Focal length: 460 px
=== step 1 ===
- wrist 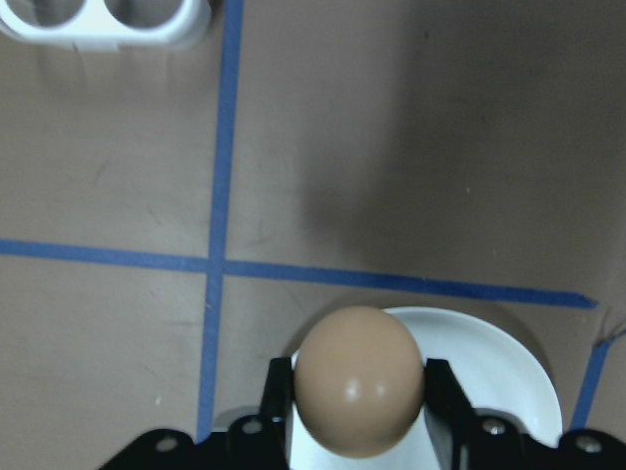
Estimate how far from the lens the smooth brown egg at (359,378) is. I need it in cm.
13 cm.
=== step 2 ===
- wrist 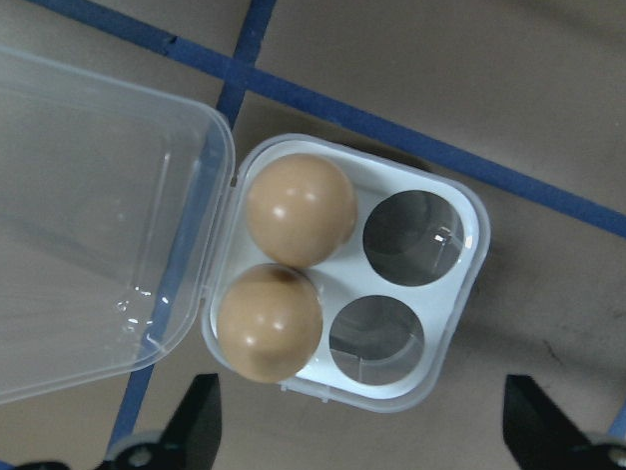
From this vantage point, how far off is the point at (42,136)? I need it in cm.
21 cm.
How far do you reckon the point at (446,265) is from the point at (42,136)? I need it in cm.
19 cm.
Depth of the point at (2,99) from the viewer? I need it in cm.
20 cm.
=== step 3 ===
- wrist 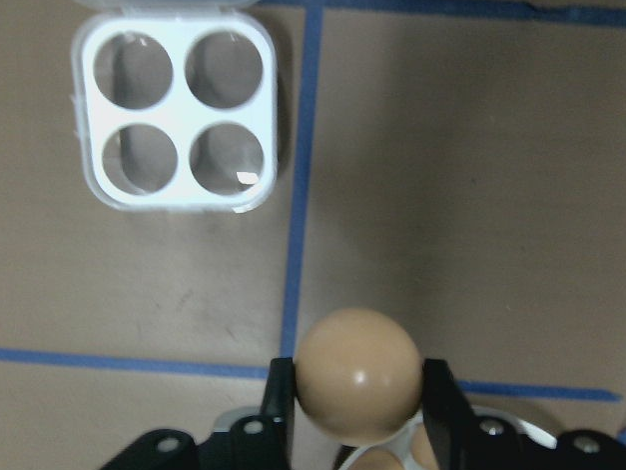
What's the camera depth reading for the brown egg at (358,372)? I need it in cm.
13 cm.
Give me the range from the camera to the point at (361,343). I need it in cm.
14 cm.
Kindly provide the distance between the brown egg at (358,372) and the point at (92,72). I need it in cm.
20 cm.
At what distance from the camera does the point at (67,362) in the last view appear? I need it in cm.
31 cm.
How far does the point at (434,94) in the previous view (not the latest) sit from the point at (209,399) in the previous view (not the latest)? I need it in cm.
15 cm.
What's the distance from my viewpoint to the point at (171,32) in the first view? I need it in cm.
22 cm.
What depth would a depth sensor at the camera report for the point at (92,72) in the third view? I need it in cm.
23 cm.
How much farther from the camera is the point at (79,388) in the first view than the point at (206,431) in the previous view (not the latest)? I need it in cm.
17 cm.
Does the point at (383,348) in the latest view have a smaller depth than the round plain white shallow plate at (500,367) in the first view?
Yep.
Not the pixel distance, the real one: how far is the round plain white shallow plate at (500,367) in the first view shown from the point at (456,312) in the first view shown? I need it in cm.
4 cm.
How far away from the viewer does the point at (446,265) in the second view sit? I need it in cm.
20 cm.
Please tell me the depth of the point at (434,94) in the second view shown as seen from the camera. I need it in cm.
20 cm.
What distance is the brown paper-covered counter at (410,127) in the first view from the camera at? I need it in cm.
25 cm.
